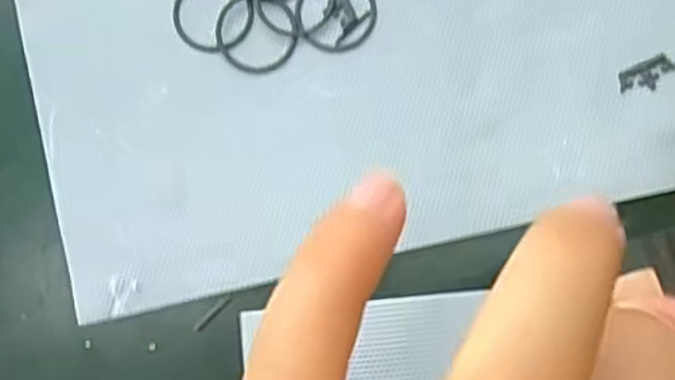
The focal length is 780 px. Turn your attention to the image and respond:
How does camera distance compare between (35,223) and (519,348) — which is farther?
(35,223)

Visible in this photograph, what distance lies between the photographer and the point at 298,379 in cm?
10.9

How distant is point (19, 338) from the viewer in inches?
7.33

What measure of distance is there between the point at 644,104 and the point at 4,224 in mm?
160

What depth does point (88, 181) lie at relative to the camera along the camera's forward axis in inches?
7.54

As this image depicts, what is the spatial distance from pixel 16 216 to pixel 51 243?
0.011 meters

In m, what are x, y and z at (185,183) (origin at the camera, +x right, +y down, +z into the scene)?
(-0.038, -0.002, 0.194)

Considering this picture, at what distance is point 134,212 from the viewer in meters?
0.191

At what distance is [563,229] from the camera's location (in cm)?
11.8

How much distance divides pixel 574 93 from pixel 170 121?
0.329 ft

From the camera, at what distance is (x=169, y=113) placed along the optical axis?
7.63 inches

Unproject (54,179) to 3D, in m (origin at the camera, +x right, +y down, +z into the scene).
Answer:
(-0.071, -0.003, 0.191)

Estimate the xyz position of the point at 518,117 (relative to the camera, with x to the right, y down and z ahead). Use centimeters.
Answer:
(4.4, -1.8, 19.3)

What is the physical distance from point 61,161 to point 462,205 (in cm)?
10.0

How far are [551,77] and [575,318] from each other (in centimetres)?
10.0

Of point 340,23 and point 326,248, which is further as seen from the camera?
point 340,23

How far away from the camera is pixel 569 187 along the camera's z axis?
0.188 meters

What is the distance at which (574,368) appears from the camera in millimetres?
103

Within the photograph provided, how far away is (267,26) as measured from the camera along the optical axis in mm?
196

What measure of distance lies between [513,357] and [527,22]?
11.6 centimetres

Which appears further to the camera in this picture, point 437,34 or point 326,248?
point 437,34
